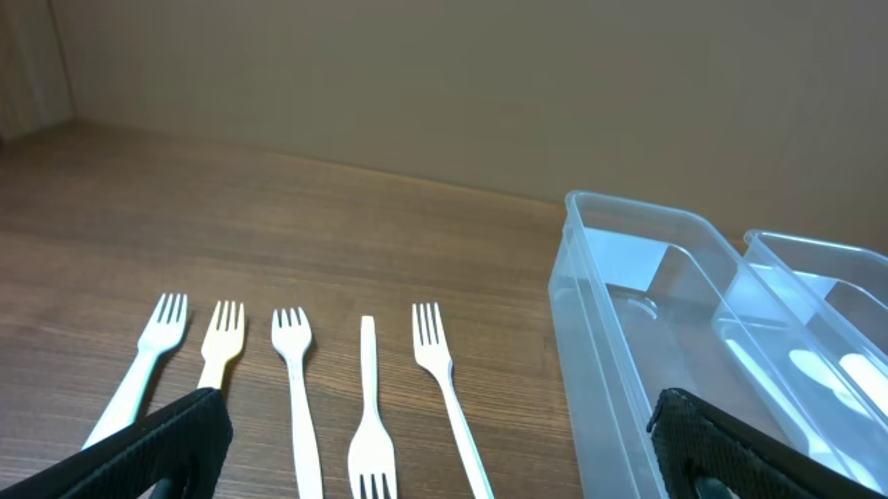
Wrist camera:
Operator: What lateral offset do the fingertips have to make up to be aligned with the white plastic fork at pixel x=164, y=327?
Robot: 20.0 cm left
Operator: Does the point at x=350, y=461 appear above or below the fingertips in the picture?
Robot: below
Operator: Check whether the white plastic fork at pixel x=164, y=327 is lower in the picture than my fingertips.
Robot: no
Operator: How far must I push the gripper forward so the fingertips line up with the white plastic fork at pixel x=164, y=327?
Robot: approximately 19.1 cm
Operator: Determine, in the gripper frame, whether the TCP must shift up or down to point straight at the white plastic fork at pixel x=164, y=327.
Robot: down
